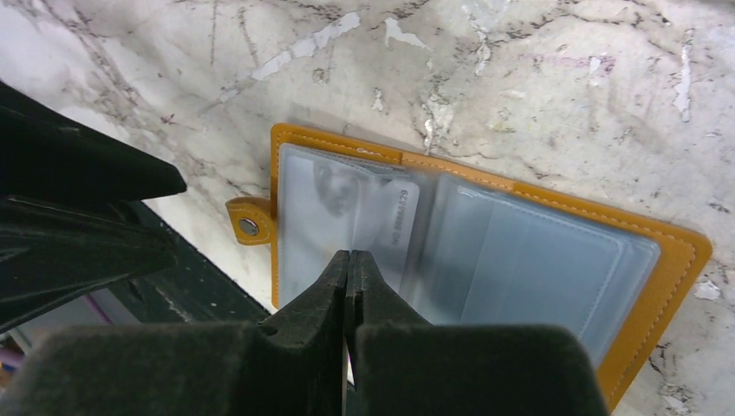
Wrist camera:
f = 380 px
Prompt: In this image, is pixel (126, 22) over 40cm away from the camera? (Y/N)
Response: N

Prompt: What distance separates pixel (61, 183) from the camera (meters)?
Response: roughly 0.130m

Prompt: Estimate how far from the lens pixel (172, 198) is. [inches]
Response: roughly 9.7in

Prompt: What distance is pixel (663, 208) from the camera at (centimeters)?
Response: roughly 11.3cm

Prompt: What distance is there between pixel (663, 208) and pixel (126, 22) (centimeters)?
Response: roughly 27.0cm

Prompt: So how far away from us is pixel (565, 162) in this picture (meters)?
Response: roughly 0.123m

